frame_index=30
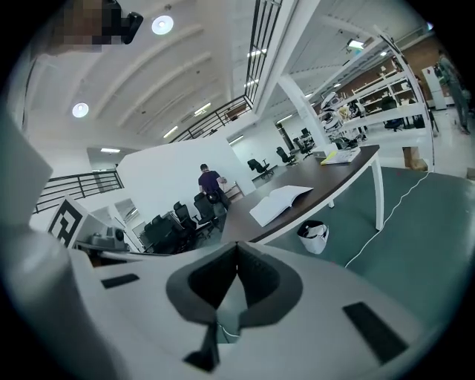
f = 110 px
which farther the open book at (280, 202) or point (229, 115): point (229, 115)
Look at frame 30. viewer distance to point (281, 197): 0.70 metres
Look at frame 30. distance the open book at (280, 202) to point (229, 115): 5.05 metres
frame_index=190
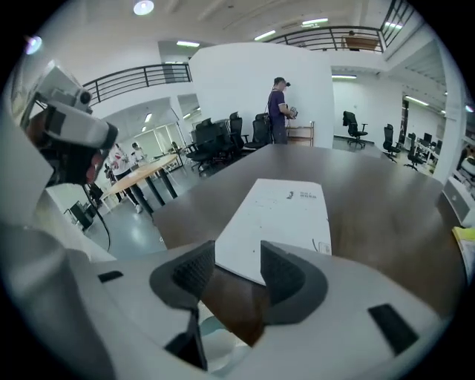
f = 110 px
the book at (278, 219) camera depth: 0.21 metres
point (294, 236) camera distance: 0.17 metres
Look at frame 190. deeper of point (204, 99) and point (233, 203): point (204, 99)
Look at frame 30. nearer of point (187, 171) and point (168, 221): point (168, 221)
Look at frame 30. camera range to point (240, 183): 3.16 metres
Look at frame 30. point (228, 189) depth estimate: 3.13 metres
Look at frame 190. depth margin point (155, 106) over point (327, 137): 1.03 metres
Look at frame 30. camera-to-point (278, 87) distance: 2.42 metres
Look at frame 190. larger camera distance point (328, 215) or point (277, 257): point (328, 215)
